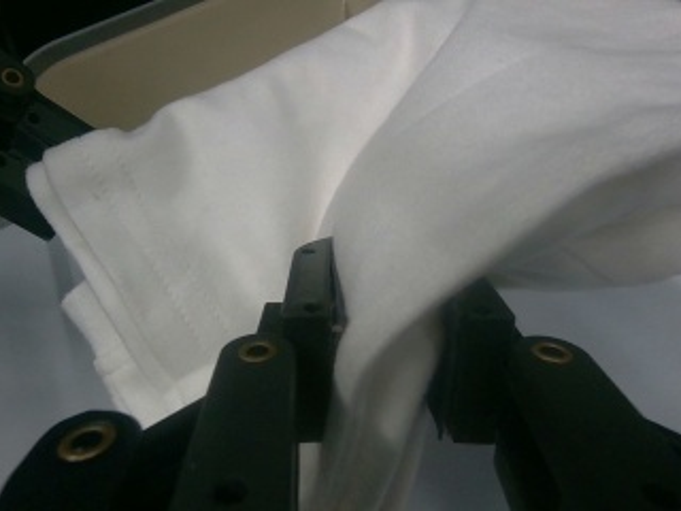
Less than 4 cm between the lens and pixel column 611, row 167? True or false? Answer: false
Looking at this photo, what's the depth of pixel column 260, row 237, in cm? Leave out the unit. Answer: 9.0
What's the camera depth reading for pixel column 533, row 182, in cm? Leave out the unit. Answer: 7.6
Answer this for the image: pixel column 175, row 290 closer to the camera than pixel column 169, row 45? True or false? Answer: true
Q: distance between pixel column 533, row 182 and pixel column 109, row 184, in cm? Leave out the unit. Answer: 8.2
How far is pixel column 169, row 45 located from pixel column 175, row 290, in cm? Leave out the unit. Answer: 32.1
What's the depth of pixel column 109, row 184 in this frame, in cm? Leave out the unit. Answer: 9.6
